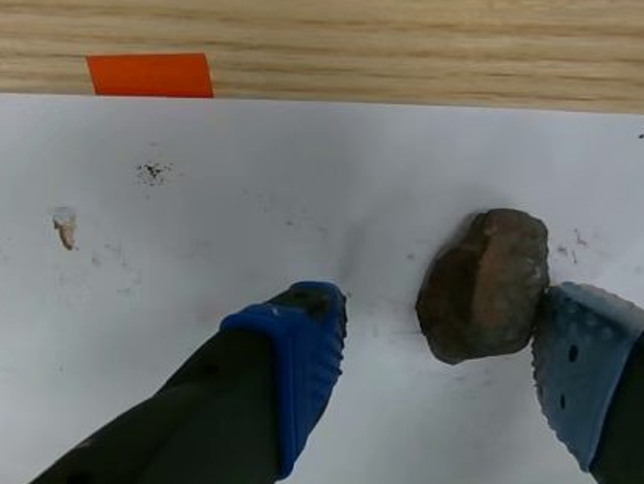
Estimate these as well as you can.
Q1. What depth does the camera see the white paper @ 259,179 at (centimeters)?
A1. The white paper @ 259,179 appears at a camera distance of 11.2 centimetres.

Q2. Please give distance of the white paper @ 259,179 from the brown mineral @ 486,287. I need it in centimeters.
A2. distance from the white paper @ 259,179 to the brown mineral @ 486,287 is roughly 4.5 centimetres

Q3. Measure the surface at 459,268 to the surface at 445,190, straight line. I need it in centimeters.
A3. The estimated distance from the surface at 445,190 to the surface at 459,268 is 1.4 centimetres.

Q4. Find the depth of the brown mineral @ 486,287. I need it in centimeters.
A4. The estimated depth of the brown mineral @ 486,287 from the camera is 10.8 centimetres.

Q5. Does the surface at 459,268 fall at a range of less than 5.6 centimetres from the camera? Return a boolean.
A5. False

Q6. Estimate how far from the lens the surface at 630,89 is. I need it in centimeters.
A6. From where the picture was taken, the surface at 630,89 is about 9.9 centimetres away.

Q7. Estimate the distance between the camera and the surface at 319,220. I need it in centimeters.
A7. Along the camera's viewing axis, the surface at 319,220 is 11.4 centimetres out.

